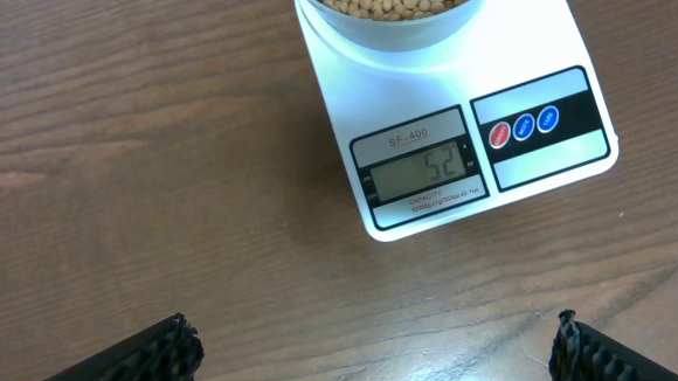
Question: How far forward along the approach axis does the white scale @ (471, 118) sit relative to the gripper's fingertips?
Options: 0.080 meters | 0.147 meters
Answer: 0.147 meters

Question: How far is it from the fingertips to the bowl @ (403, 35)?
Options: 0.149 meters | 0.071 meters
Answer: 0.149 meters

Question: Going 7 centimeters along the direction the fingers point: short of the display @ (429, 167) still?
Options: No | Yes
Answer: Yes

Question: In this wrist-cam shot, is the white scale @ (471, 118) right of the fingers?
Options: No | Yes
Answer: Yes

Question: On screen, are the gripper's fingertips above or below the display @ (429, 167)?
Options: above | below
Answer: below

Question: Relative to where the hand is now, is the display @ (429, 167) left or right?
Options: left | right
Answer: right

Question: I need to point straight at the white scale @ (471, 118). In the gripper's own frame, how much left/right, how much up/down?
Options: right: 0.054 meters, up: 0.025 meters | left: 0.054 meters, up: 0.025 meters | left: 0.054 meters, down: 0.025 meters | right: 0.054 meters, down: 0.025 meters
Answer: right: 0.054 meters, up: 0.025 meters

